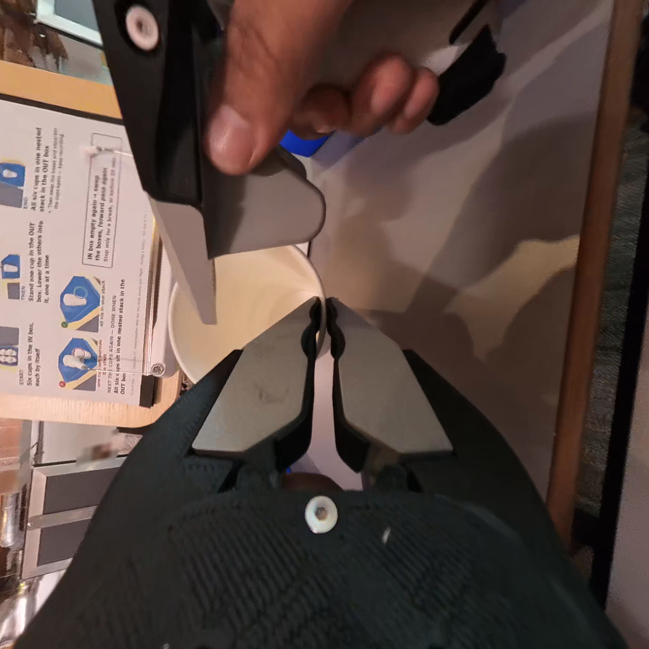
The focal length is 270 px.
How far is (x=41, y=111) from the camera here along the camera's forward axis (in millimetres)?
255

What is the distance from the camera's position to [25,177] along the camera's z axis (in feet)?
0.851

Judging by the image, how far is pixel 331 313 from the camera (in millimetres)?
119

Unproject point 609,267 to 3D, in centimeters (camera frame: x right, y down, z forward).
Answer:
(11.0, -2.2, 10.5)

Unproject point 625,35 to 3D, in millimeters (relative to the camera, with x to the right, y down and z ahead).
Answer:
(117, -113, 106)

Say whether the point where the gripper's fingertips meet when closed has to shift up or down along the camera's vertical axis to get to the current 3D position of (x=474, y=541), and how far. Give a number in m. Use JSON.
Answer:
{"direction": "down", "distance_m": 0.052}

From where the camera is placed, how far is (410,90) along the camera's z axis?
0.097 m

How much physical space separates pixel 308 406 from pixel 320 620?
0.042 metres

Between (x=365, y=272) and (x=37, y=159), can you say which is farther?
(x=37, y=159)

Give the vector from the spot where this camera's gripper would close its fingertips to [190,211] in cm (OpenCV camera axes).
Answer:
(-4.2, -2.1, -6.6)

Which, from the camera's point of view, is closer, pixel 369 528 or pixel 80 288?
pixel 369 528

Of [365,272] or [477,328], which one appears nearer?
[477,328]

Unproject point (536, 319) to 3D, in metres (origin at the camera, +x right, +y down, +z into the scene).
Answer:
(0.096, -0.002, 0.123)

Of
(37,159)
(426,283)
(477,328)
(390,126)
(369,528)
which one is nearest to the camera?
(369,528)

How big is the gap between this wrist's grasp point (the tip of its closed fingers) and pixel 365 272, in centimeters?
9.6

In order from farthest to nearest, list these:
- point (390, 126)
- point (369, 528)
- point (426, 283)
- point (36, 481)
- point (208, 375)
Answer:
point (36, 481) > point (426, 283) > point (390, 126) > point (208, 375) > point (369, 528)

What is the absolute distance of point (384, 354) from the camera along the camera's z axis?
0.094m

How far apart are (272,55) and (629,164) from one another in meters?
0.132

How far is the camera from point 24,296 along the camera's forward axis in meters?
0.271

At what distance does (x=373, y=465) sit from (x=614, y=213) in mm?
132

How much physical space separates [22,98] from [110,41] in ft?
1.125

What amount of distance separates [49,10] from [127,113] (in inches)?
31.08

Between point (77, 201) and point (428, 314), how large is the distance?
1.119 ft

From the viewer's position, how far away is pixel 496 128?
0.146m

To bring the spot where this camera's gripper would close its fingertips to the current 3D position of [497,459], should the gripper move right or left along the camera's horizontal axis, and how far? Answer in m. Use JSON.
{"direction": "right", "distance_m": 0.040}

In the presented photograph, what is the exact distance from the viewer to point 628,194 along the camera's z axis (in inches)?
4.02

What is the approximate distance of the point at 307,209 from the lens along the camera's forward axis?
0.348 ft
